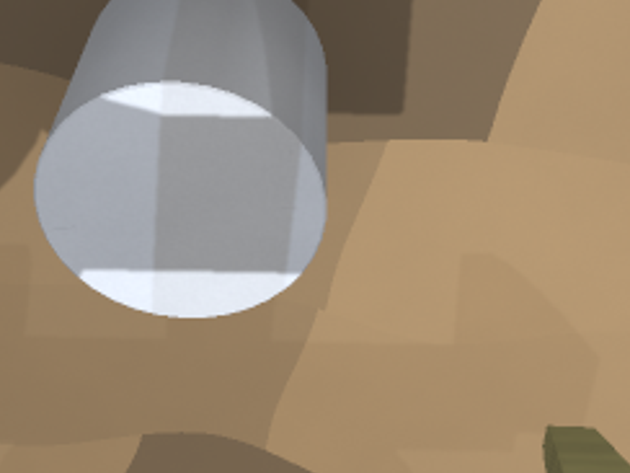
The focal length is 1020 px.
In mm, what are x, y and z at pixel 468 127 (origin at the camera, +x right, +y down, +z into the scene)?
(30, -21, 196)

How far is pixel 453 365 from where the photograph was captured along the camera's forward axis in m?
0.23

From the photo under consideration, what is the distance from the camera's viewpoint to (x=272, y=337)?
0.756ft

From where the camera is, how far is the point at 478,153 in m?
0.20

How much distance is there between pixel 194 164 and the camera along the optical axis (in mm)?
151

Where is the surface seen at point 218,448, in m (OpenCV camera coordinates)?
(-0.024, 0.052, 0.254)

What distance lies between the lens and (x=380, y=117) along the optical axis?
0.639 ft

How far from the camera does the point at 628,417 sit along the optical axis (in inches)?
9.65

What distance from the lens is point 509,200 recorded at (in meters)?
0.21

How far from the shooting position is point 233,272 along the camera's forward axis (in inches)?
6.44

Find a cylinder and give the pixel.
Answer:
(189,146)
